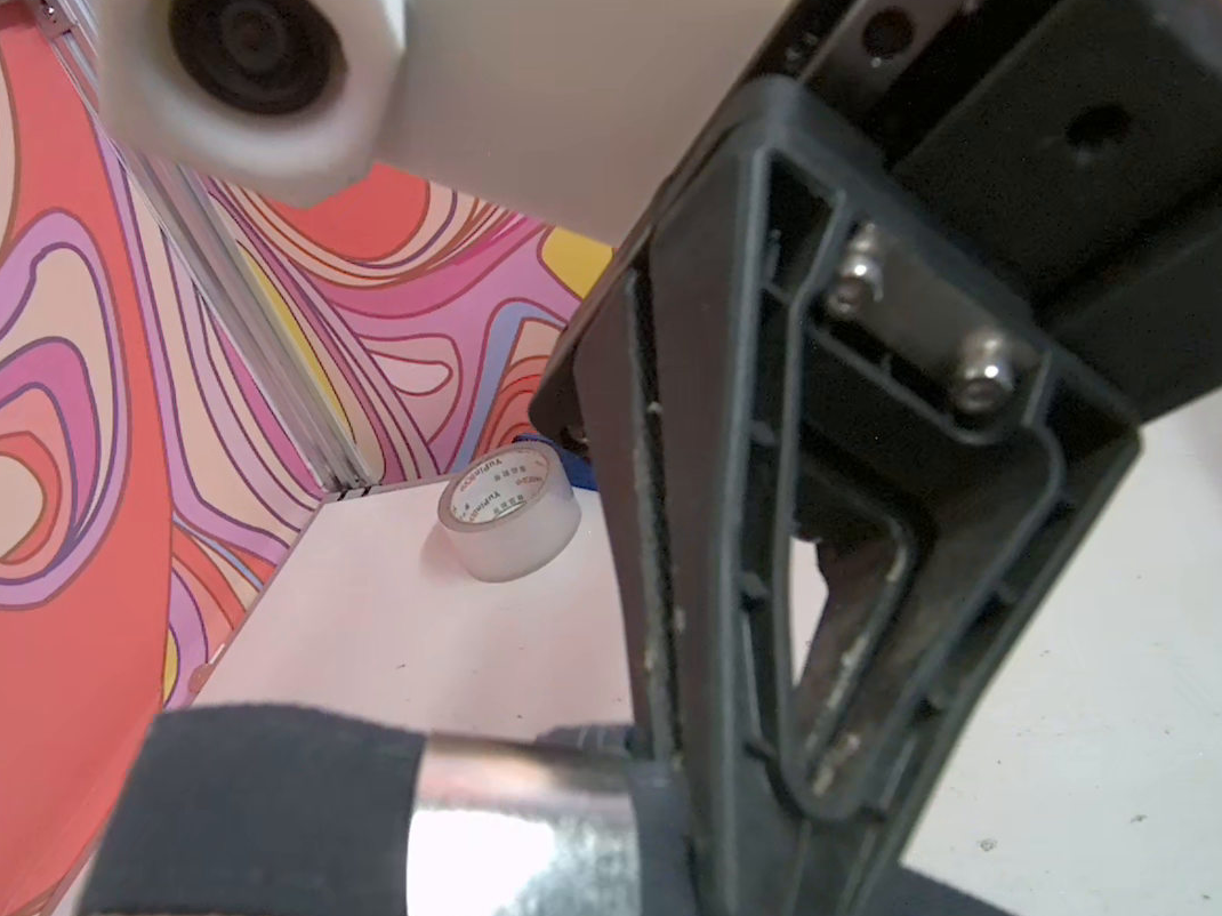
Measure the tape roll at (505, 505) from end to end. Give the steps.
True span ≈ 9.4 cm
Edges: (450, 543), (569, 483)
Apparent span = sqrt((569 - 450)^2 + (543 - 483)^2) = 133 px
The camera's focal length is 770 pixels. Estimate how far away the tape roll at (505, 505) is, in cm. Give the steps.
Depth = focal length * true span / apparent span = 770 * 9.4 / 133 = 54.4 cm
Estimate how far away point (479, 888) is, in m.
0.066
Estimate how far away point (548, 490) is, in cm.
54.3
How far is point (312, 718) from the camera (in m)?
0.070
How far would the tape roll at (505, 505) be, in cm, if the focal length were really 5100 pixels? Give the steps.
Depth = focal length * true span / apparent span = 5100 * 9.4 / 133 = 360.5 cm
